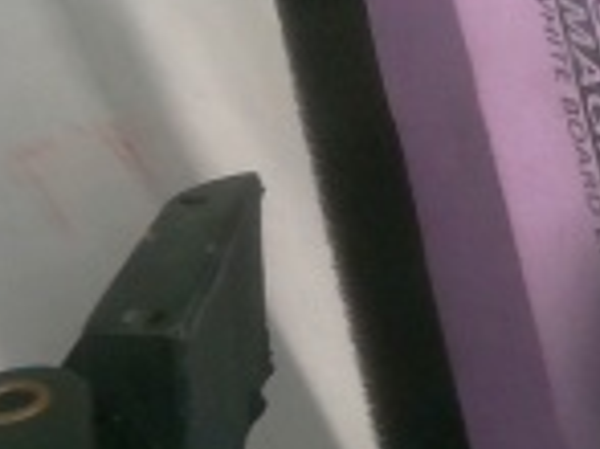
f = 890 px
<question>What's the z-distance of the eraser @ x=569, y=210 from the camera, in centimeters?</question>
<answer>10.5 cm.</answer>
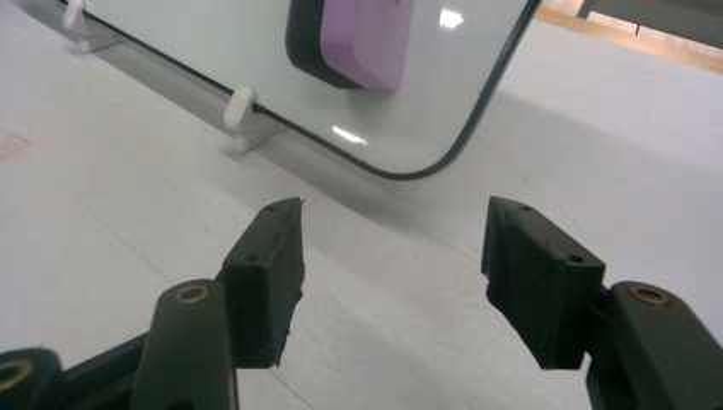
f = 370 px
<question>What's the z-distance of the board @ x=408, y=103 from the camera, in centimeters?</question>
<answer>16.3 cm.</answer>
